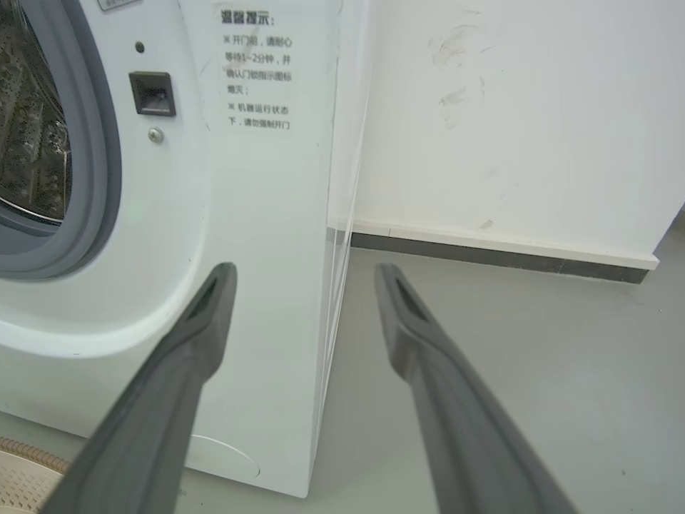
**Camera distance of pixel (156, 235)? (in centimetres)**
23.4cm

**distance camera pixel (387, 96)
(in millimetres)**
723mm

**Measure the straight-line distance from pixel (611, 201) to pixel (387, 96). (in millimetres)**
520mm

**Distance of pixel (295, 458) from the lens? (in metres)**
0.366m

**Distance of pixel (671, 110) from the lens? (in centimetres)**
67.6cm

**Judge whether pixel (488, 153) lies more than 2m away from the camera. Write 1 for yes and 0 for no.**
0

